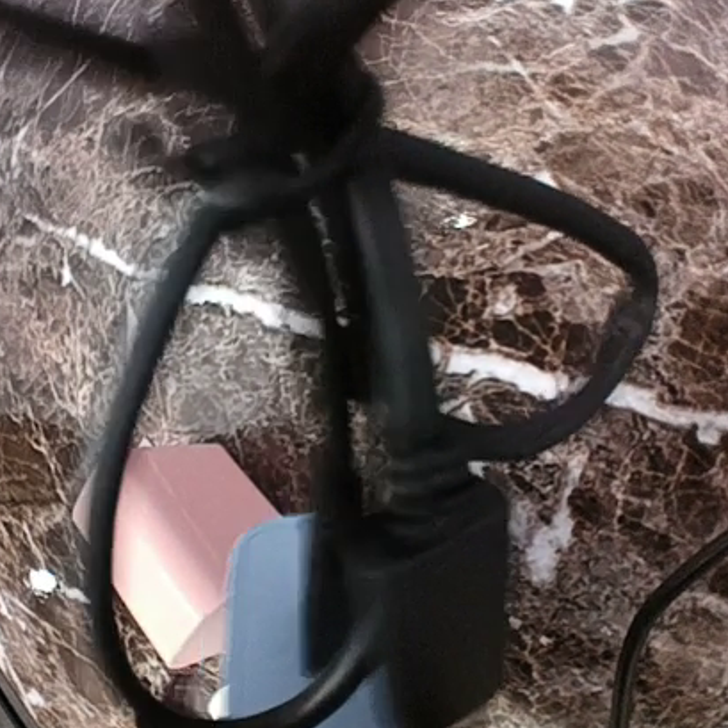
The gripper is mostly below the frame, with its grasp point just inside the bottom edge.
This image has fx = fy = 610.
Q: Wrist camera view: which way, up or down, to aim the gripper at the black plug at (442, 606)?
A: up
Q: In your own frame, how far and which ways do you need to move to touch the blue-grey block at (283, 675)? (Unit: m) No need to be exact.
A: left: 0.01, then up: 0.01, then back: 0.00
